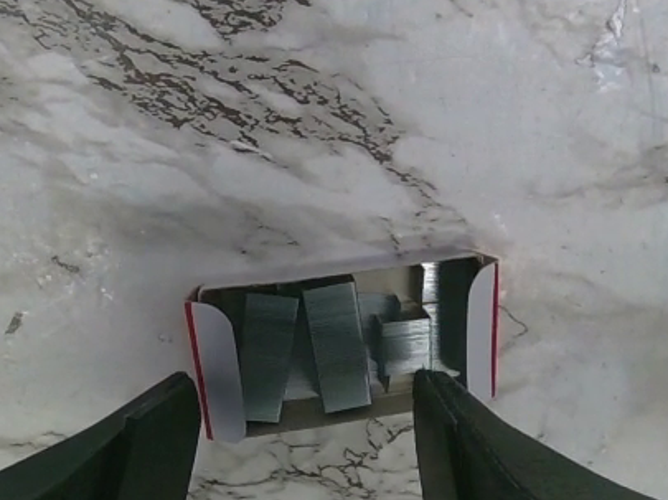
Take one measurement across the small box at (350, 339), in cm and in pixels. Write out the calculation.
Real size: about 4.1 cm
Endpoints: (338, 263), (363, 418)
Size in pixels = sqrt((363 - 338)^2 + (418 - 263)^2) = 157 px
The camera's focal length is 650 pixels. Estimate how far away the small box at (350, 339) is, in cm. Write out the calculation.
Distance = focal length * real size / size in pixels = 650 * 4.1 / 157 = 17.0 cm
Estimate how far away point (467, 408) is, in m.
0.12
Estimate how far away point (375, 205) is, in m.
0.15
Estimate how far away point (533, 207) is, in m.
0.16
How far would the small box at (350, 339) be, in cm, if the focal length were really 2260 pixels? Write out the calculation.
Distance = focal length * real size / size in pixels = 2260 * 4.1 / 157 = 59.0 cm
